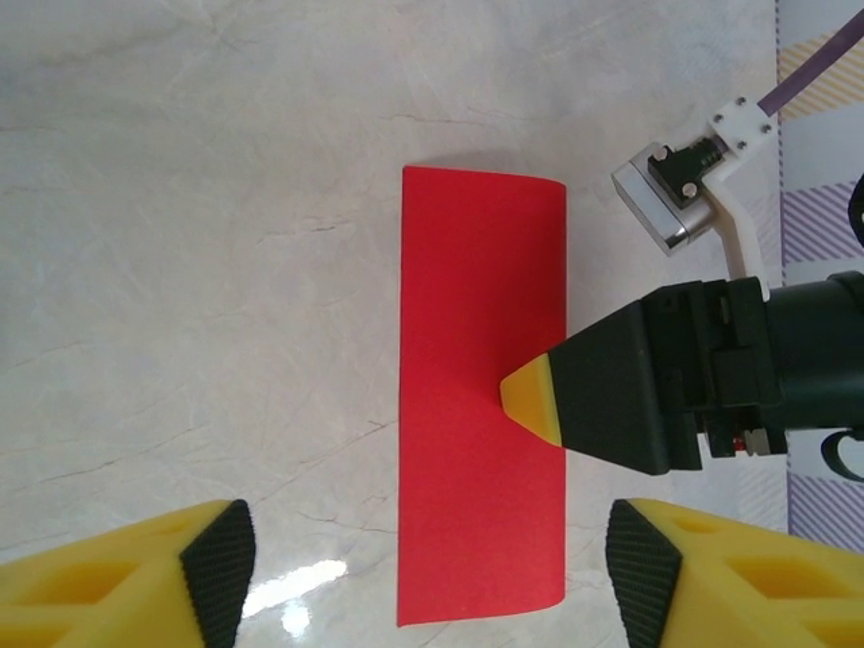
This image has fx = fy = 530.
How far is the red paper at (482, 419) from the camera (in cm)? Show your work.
Physical size ≈ 20.9 cm
Opposite edges: (480, 615), (486, 173)
Apparent size = sqrt((486 - 480)^2 + (615 - 173)^2) = 442 px
Depth = focal length * physical size / apparent size = 530 * 20.9 / 442 = 25.1 cm
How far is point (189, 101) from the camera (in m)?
0.16
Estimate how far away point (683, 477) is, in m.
0.41
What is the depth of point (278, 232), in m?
0.18
